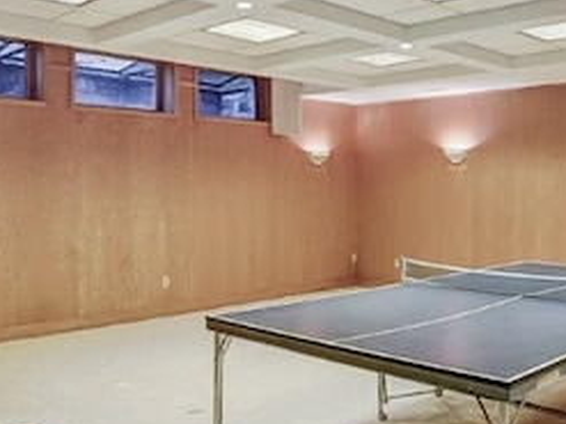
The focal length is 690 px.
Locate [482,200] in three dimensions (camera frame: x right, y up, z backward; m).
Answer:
(2.46, 0.14, -8.14)

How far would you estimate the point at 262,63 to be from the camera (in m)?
7.24

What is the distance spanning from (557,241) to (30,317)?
17.6ft

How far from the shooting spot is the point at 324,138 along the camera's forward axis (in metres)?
9.32

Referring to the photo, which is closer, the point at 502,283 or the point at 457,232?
the point at 502,283

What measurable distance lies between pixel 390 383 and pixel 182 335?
2.53 metres

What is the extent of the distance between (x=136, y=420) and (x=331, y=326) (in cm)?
186

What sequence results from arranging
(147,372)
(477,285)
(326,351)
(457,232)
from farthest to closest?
(457,232) > (147,372) > (477,285) > (326,351)

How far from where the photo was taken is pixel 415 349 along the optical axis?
8.48 ft

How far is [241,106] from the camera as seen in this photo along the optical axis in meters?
8.65

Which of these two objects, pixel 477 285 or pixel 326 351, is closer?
pixel 326 351

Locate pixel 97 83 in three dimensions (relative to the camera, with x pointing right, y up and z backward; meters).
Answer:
(-1.78, 1.29, -7.49)

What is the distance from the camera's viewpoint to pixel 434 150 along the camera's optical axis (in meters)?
8.75

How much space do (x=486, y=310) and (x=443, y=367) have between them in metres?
1.22

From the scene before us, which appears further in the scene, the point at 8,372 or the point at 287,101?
the point at 287,101

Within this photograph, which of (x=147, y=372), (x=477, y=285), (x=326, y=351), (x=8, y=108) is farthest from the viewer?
(x=8, y=108)

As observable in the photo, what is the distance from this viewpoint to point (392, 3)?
16.1 feet

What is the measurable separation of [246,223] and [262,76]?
1.76 m

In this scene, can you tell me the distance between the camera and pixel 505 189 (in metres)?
7.87

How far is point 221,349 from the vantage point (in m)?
3.30

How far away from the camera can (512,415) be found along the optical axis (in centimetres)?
215

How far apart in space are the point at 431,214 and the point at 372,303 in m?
5.32

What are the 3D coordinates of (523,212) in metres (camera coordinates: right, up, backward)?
(2.82, 0.00, -7.66)
